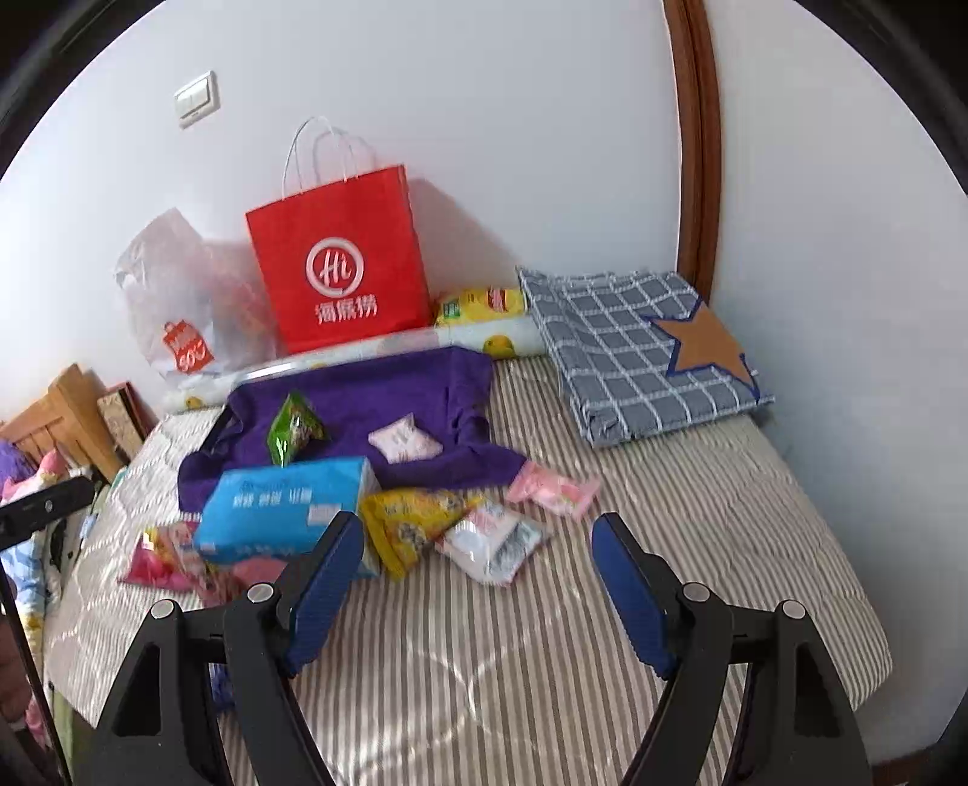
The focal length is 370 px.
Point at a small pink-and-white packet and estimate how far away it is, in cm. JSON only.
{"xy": [549, 490], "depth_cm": 29.8}
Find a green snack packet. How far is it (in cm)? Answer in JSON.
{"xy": [297, 424], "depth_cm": 36.1}
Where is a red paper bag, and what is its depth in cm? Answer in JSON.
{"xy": [337, 252], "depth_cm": 43.9}
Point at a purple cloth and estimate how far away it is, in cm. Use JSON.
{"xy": [348, 391], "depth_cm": 47.6}
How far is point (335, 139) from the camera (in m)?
0.413
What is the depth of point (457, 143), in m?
0.442
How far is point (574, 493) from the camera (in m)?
0.282
